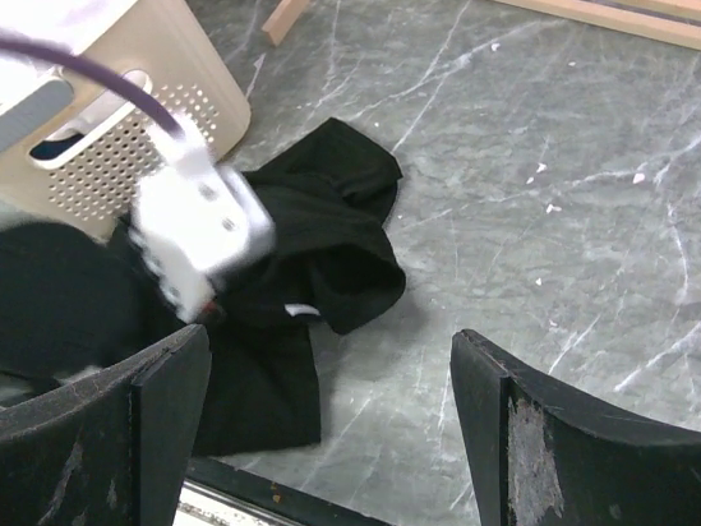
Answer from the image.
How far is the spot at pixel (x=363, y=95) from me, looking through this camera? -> Roughly 0.53 m from the viewpoint.
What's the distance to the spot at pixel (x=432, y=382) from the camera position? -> The camera is 0.40 m from the spot at pixel (x=432, y=382).
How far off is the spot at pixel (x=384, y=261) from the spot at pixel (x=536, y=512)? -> Somewhere around 0.31 m.
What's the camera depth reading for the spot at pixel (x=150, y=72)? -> Approximately 0.41 m.
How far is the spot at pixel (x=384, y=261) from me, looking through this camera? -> 0.38 m, roughly.
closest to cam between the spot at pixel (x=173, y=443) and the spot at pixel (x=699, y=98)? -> It's the spot at pixel (x=173, y=443).
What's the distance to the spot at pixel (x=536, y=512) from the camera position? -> The spot at pixel (x=536, y=512) sits about 0.08 m away.
